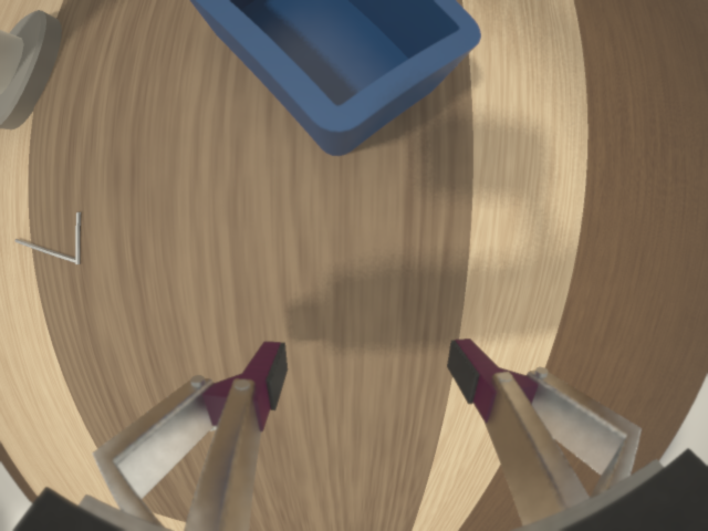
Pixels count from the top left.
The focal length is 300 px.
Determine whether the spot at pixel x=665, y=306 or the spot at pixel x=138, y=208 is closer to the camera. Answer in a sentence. When the spot at pixel x=665, y=306 and the spot at pixel x=138, y=208 are compared by distance to the camera, the closer is the spot at pixel x=138, y=208.
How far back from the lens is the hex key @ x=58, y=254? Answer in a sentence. Seen from the camera, the hex key @ x=58, y=254 lies at a depth of 118 millimetres.
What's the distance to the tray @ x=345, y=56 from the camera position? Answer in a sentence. Looking through the camera, the tray @ x=345, y=56 is about 109 millimetres away.
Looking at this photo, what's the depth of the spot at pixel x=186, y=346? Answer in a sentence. The spot at pixel x=186, y=346 appears at a camera distance of 136 millimetres.
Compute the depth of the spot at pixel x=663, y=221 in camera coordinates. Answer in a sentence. The spot at pixel x=663, y=221 appears at a camera distance of 1035 millimetres.
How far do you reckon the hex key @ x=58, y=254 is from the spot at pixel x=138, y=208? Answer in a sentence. The spot at pixel x=138, y=208 lies at a distance from the hex key @ x=58, y=254 of about 75 millimetres.
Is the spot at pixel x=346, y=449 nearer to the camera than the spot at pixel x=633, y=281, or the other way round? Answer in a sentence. The spot at pixel x=633, y=281 and the spot at pixel x=346, y=449 differ in depth, and the closer of them is the spot at pixel x=346, y=449.
